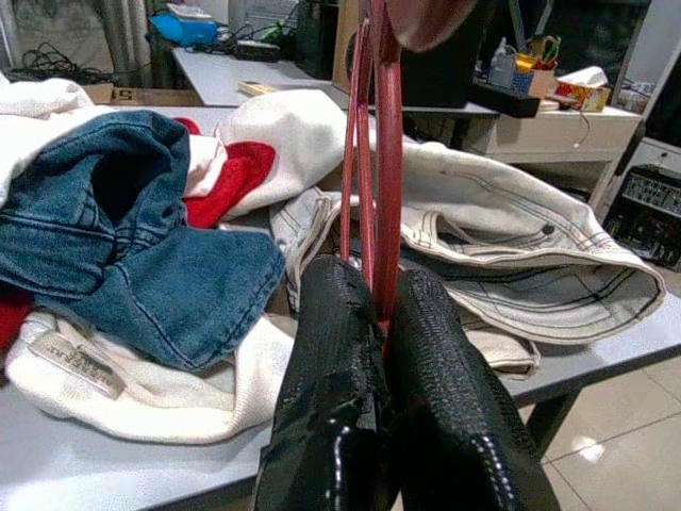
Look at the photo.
Is it the spot at pixel (61, 302) or the spot at pixel (533, 381) that's farther from the camera?
The spot at pixel (533, 381)
Is the spot at pixel (44, 203) less than 50 centimetres out from the lens?
Yes
Tell me whether the spot at pixel (132, 221) is closer to the camera than the spot at pixel (202, 52).
Yes
Camera distance of the spot at pixel (613, 324)? No need to be exact.
About 27 centimetres
The spot at pixel (44, 203) and the spot at pixel (132, 221): distance? No need to be exact.
About 5 centimetres
What depth would a depth sensor at the camera report for the spot at pixel (22, 435)? No need to be exact.
About 20 centimetres
I want to know how far the spot at pixel (22, 435) is from the spot at pixel (533, 381). No need to be exact.
About 27 centimetres
Let me check the distance from the spot at pixel (61, 302) to the spot at pixel (613, 324). No need to be exact.
About 32 centimetres
